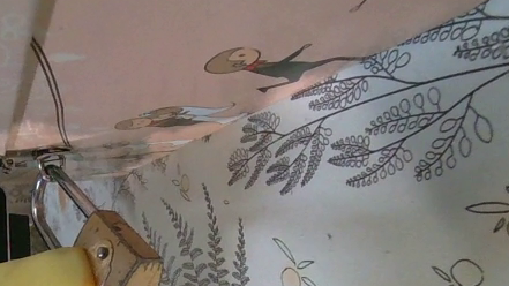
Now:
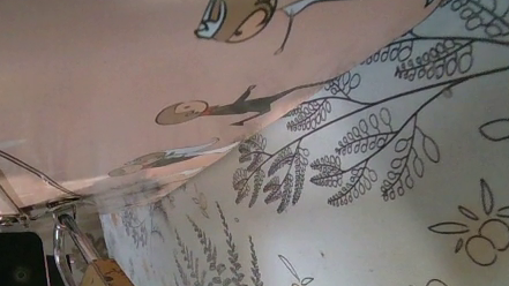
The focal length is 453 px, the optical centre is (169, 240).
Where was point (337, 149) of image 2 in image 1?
[368, 129]
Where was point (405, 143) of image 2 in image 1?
[453, 123]
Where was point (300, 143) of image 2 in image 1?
[323, 123]
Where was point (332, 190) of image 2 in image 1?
[354, 171]
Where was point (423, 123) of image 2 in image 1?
[478, 103]
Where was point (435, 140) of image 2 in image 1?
[491, 119]
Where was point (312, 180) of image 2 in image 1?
[330, 160]
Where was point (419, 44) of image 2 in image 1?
[489, 23]
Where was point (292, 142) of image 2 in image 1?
[313, 121]
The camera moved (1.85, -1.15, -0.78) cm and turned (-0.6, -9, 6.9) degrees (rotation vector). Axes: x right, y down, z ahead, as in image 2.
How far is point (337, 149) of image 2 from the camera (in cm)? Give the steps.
Same point in image 1: (368, 129)
Lens distortion: small
Without the rotation = (368, 129) rotated by (0.6, 9, -6.9) degrees = (444, 85)
Shift in x = 444 - 337 = 107 px
Pixels from centre = 444 - 169 = 275 px
Depth = (focal length · move right - pixels from centre · move ahead) / shift = (453 · 1.85 - 275 · (-0.78)) / 107 = (838.05 - (-214.5)) / 107 = 1052.55 / 107 = 9.8 cm
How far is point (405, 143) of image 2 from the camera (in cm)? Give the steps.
Same point in image 1: (453, 123)
Lens distortion: small
Without the rotation = (453, 123) rotated by (0.6, 9, -6.9) degrees = (545, 61)
Shift in x = 545 - 405 = 140 px
Pixels from centre = 545 - 169 = 376 px
Depth = (focal length · move right - pixels from centre · move ahead) / shift = (453 · 1.85 - 376 · (-0.78)) / 140 = (838.05 - (-293.28)) / 140 = 1131.33 / 140 = 8.1 cm
